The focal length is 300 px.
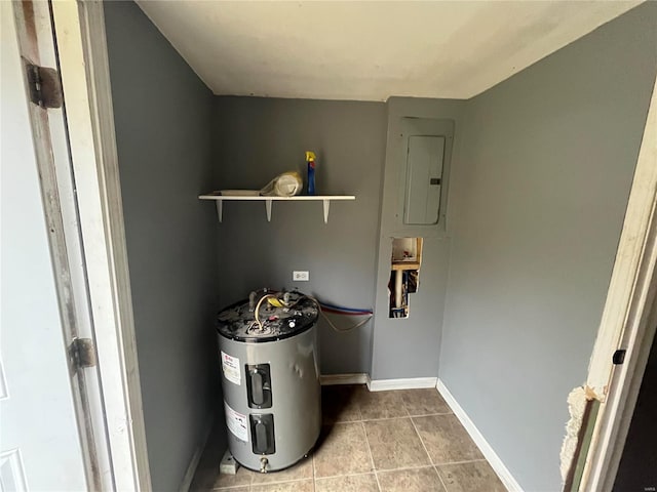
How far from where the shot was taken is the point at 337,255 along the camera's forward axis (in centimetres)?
231

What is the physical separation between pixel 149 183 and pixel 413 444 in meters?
2.10

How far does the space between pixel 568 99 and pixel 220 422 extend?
269cm

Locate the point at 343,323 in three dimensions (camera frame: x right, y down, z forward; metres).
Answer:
(0.12, 0.62, 2.41)

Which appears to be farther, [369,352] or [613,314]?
[369,352]

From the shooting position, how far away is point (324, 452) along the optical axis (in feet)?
6.11

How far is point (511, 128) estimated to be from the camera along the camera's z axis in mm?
1638

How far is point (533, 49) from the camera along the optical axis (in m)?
1.35

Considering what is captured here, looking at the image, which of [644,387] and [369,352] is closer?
[644,387]

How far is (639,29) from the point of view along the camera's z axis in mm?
1018

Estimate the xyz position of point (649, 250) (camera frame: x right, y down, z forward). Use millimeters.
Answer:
(1002, 14, 942)

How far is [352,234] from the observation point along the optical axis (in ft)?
7.54

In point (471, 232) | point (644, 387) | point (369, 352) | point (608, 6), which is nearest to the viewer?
point (608, 6)

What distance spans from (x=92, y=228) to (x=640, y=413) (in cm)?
229

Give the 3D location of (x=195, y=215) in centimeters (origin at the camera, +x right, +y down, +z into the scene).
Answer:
(-77, -17, 174)

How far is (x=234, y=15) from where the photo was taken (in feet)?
3.68

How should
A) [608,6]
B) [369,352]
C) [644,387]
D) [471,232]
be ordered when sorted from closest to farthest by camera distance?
[608,6]
[644,387]
[471,232]
[369,352]

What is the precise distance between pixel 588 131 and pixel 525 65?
540 millimetres

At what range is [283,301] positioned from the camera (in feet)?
6.15

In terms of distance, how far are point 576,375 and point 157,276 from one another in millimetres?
1787

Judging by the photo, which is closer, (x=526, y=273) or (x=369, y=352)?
(x=526, y=273)

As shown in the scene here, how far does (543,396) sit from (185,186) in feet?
6.69

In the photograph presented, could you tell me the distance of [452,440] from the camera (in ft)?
6.44
